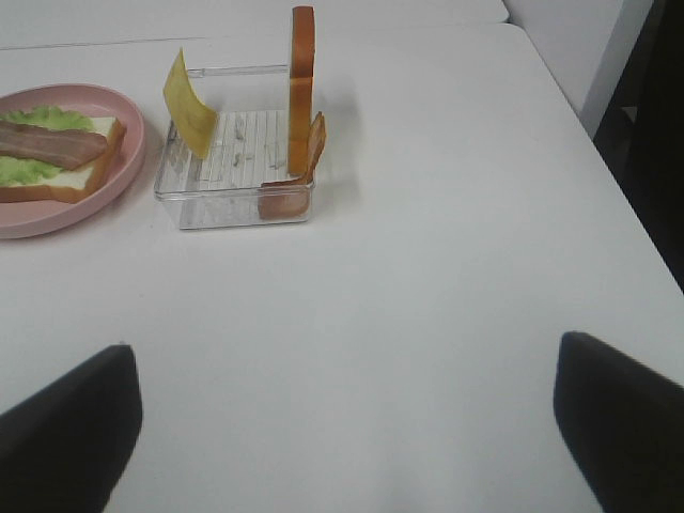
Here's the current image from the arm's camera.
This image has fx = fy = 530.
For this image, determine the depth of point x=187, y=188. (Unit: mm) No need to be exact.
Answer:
about 501 millimeters
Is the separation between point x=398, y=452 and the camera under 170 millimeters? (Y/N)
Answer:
N
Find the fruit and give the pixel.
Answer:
I can't spot any fruit.
